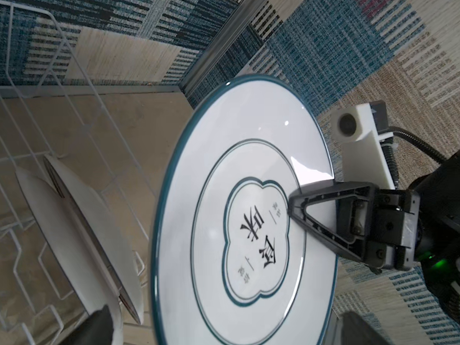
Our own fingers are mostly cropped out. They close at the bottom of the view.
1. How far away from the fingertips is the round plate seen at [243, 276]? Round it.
0.07 meters away.
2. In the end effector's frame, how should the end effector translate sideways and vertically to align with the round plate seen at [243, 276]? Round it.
It's 0.01 meters right and 0.04 meters down in the gripper's frame.
